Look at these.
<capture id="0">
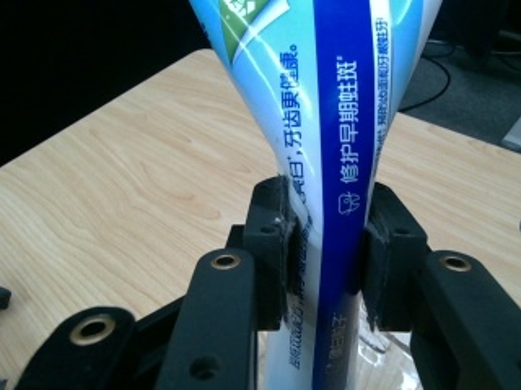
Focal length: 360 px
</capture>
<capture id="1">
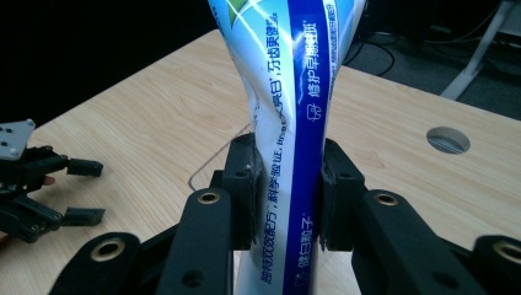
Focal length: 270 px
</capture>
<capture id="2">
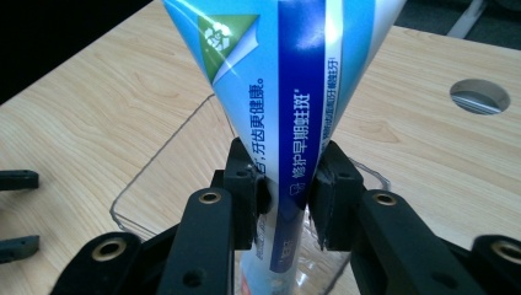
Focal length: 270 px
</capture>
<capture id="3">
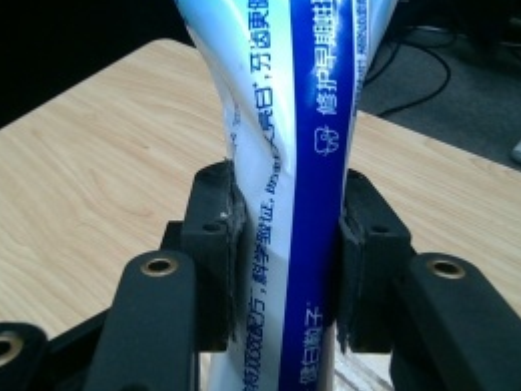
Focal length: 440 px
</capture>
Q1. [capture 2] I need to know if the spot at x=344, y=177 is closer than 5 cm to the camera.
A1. no

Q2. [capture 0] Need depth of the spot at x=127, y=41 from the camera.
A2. ~74.4 cm

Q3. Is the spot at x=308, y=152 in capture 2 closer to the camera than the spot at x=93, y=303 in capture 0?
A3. yes

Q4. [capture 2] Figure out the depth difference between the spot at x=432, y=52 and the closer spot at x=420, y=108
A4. ~4.2 cm

